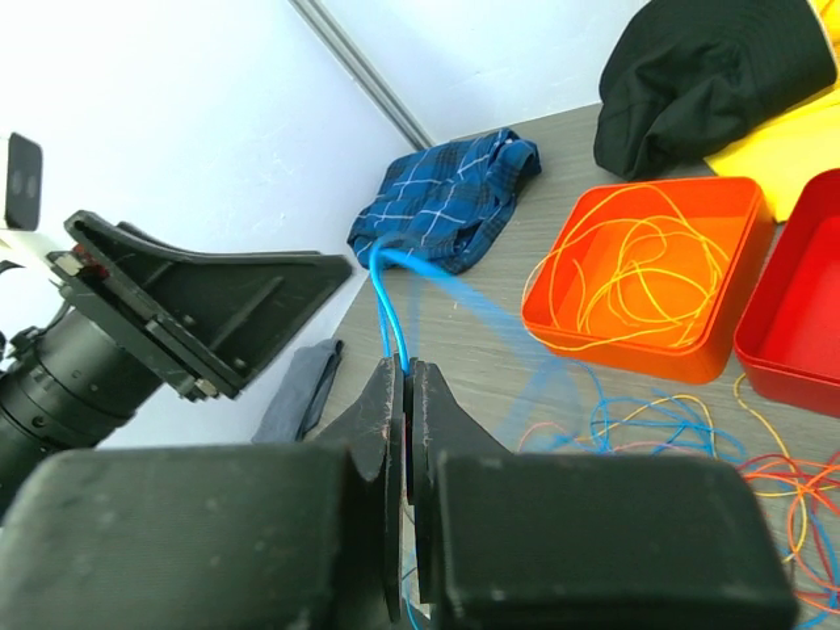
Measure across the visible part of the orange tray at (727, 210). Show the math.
Real span ≈ 19.6 cm
Opposite edges: (612, 365), (681, 179)
Apparent span = √((681 − 612)² + (365 − 179)²) = 198 px
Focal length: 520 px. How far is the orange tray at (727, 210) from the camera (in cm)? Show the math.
Distance = focal length × real span / apparent span = 520 × 19.6 / 198 = 51.5 cm
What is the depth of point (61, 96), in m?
0.647
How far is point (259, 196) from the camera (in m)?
0.826
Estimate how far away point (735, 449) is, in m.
0.388
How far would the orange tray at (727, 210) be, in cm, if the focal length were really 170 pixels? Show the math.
Distance = focal length × real span / apparent span = 170 × 19.6 / 198 = 16.8 cm
